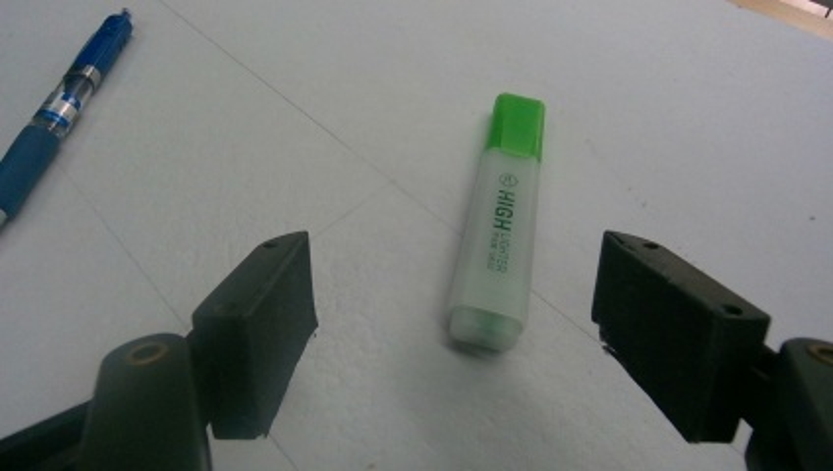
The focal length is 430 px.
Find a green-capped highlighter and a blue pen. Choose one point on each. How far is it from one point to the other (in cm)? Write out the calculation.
Green-capped highlighter: pixel (494, 273), depth ≈ 14.0 cm
Blue pen: pixel (32, 150), depth ≈ 16.1 cm
Difference in the image plane ≈ 17.7 cm
Depth difference = 16.1 - 14.0 = 2.1 cm
Distance = √(difference in the image plane² + depth difference²) = √(17.7² + 2.1²) = 17.8 cm
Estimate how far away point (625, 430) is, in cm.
13.0
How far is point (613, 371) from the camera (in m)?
0.140
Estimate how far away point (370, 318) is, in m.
0.143
